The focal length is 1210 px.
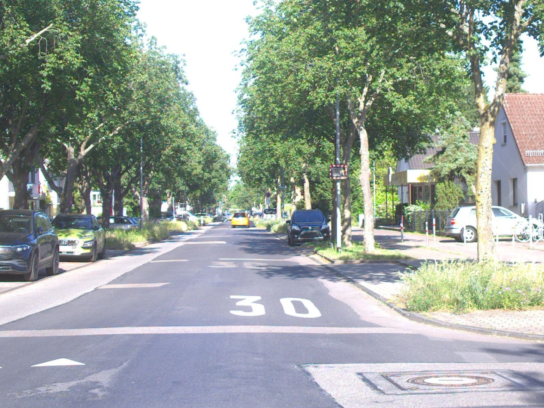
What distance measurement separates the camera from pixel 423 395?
9572mm

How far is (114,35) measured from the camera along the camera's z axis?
36.5m

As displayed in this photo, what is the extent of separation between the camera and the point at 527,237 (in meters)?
45.6

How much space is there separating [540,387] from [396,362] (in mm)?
2132

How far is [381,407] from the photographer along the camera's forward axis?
900 cm

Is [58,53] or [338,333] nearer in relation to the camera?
[338,333]

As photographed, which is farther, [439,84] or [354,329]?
[439,84]

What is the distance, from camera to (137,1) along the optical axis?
37.5m

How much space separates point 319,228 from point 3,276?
27041mm

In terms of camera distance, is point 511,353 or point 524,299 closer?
point 511,353

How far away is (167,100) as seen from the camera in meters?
53.7

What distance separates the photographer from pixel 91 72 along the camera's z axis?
36.4 meters

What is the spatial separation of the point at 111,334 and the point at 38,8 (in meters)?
19.3

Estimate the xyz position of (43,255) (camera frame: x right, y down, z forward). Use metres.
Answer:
(-5.23, 1.18, 27.62)

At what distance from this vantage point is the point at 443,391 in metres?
9.67

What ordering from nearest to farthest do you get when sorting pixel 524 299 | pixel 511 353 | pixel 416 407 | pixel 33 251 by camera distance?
pixel 416 407
pixel 511 353
pixel 524 299
pixel 33 251

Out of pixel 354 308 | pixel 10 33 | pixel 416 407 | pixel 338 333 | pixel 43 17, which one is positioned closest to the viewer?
pixel 416 407

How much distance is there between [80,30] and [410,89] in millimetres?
12892

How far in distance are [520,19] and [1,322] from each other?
10.2 meters

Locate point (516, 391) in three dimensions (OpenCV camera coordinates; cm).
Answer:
(194, 148, 958)

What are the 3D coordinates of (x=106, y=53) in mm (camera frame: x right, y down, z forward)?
(-4947, -4466, 35984)

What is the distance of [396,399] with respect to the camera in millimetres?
9281

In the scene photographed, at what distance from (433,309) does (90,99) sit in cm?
1902
